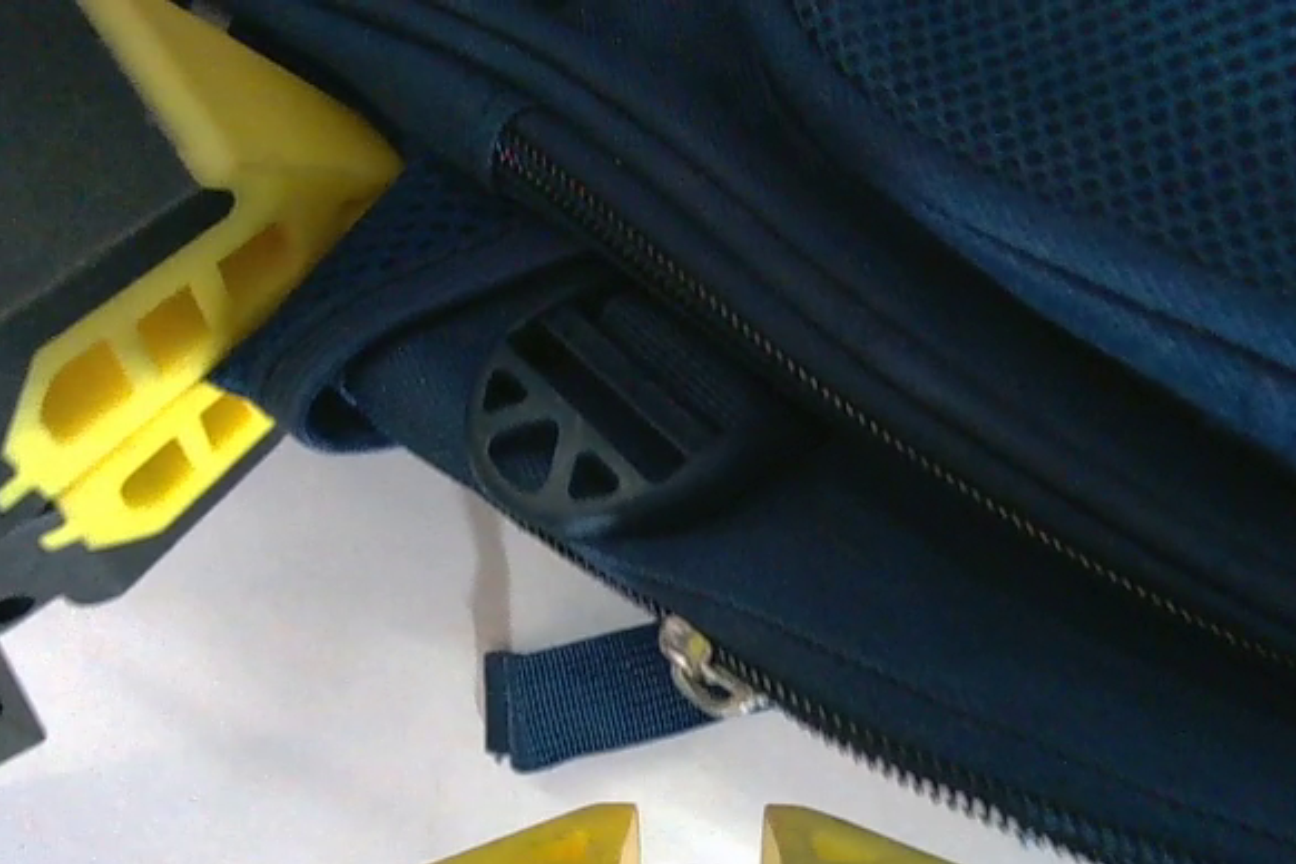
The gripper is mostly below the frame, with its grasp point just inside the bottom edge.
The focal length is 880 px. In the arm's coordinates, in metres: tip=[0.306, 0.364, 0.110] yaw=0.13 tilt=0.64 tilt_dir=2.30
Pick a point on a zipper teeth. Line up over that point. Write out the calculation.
Zipper teeth: at (517, 154)
Going straight down, the gripper lands at: (878, 719)
Gap right in the picture ≈ -0.020 m
Gap up in the picture ≈ 0.077 m
Picture right, in the arm's axes = (cos(yaw), sin(yaw)) = (cos(0.13), sin(0.13)) = (0.992, 0.130)
Picture up, in the arm's axes = (-sin(yaw), cos(yaw)) = (-0.130, 0.992)
Move = gap right × picture right + gap up × picture up = -0.020 × (0.992, 0.130) + 0.077 × (-0.130, 0.992) = (-0.030, 0.074) m
Target = tip + move = (0.306, 0.364) + (-0.030, 0.074) = (0.276, 0.438) m
Distance to move = √((-0.030)² + 0.074²) = 0.080 m
Lined up before the move (within 0.02 m)? 0.080 ≥ 0.02, so no
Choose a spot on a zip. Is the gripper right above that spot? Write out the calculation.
Zip: at (551, 183)
Going straight down, the gripper lands at: (878, 719)
Gap right in the picture ≈ -0.016 m
Gap up in the picture ≈ 0.074 m
Picture right, in the arm's axes = (cos(yaw), sin(yaw)) = (cos(0.13), sin(0.13)) = (0.992, 0.130)
Picture up, in the arm's axes = (-sin(yaw), cos(yaw)) = (-0.130, 0.992)
Move = gap right × picture right + gap up × picture up = -0.016 × (0.992, 0.130) + 0.074 × (-0.130, 0.992) = (-0.025, 0.071) m
Target = tip + move = (0.306, 0.364) + (-0.025, 0.071) = (0.281, 0.435) m
Distance to move = √((-0.025)² + 0.071²) = 0.075 m
Lined up (within 0.02 m)? 0.075 ≥ 0.02, so no
